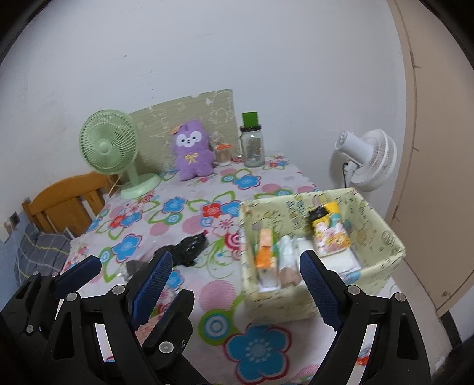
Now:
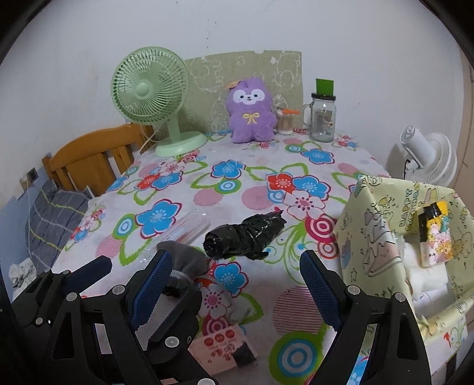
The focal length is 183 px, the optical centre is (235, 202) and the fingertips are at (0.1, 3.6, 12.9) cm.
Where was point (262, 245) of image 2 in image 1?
[192, 256]
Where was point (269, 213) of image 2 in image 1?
[195, 235]
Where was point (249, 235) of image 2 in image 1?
[180, 251]
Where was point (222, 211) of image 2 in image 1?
[168, 238]
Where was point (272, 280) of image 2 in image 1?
[198, 278]
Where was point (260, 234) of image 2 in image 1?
[189, 249]
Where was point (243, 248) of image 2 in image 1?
[177, 260]
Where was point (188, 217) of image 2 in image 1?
[146, 244]
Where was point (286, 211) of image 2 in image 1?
[211, 232]
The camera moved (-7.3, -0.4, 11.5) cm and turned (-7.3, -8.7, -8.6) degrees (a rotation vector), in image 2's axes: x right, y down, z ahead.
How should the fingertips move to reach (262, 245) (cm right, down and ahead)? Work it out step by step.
Match in image 1: (192, 256)
Lens distortion: too large to triangulate
Depth by eye ≈ 21.0 cm
Right of the camera = (x − centre x) × depth ÷ focal length = (262 − 235) × 21.0 ÷ 183 = 3.1 cm
Down from the camera = (y − centre y) × depth ÷ focal length = (245 − 202) × 21.0 ÷ 183 = 4.9 cm
From the fingertips = (right, down, depth) − fingertips = (3.1, 4.9, 21.0) − (0.1, 3.6, 12.9) = (3.0, 1.3, 8.1) cm
Between the fingers? no
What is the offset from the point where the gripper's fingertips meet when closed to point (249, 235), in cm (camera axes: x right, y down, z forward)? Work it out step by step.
Match in image 1: (180, 251)
Lens distortion: too large to triangulate
Depth by eye ≈ 20.1 cm
Right of the camera = (x − centre x) × depth ÷ focal length = (249 − 235) × 20.1 ÷ 183 = 1.5 cm
Down from the camera = (y − centre y) × depth ÷ focal length = (235 − 202) × 20.1 ÷ 183 = 3.6 cm
From the fingertips = (right, down, depth) − fingertips = (1.5, 3.6, 20.1) − (0.1, 3.6, 12.9) = (1.4, 0.0, 7.2) cm
Between the fingers? no
